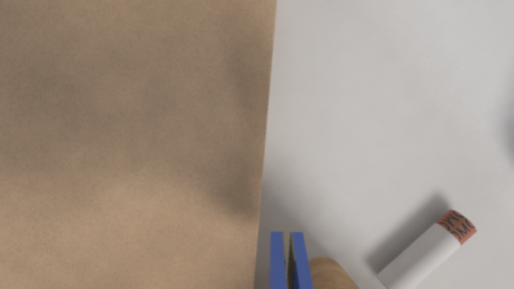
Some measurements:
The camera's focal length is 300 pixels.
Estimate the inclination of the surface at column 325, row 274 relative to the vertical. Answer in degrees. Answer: ~0 deg.
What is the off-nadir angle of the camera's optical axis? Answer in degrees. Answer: ~10 deg.
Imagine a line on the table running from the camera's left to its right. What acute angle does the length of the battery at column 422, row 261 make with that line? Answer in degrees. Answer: ~42 deg.
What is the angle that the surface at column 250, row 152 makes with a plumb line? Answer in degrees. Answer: ~90 deg.
